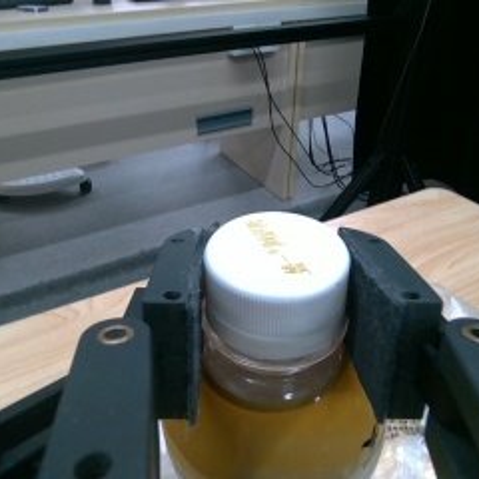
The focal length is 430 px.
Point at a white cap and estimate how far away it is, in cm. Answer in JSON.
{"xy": [276, 254], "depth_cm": 9.0}
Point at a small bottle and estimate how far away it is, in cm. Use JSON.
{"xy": [286, 424], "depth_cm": 8.6}
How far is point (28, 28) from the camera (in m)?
1.07
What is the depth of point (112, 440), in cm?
4.9
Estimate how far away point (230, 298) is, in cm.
8.3
